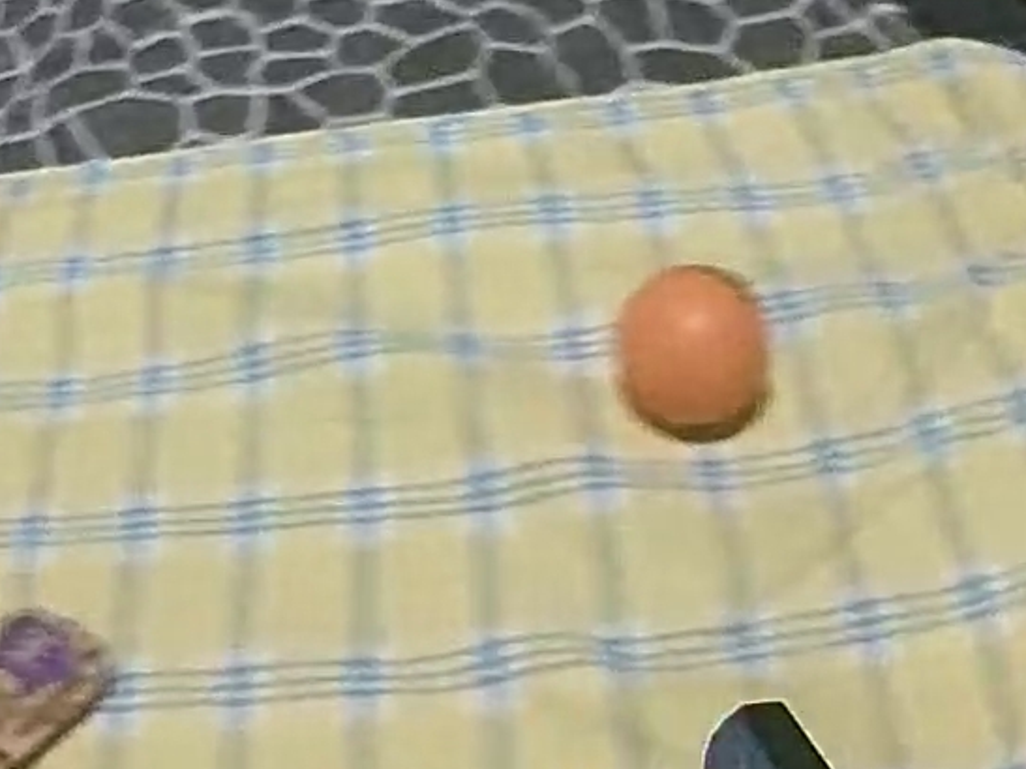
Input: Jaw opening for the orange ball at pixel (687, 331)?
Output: approx. 37 mm
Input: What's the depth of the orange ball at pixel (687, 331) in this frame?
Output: approx. 259 mm
